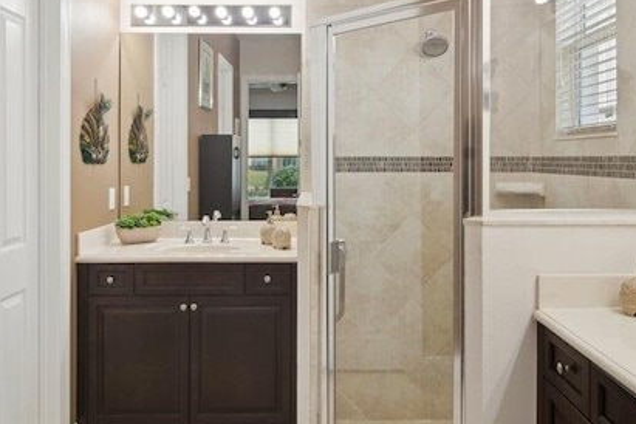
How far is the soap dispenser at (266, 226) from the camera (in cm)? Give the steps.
Edge pixels: (270, 210), (264, 245)
Physical span ≈ 19.9 cm
Apparent span = √((270 − 264)² + (245 − 210)²) = 36 px
Focal length ≈ 570 px
Distance = focal length × physical span / apparent span = 570 × 19.9 / 36 = 315.1 cm
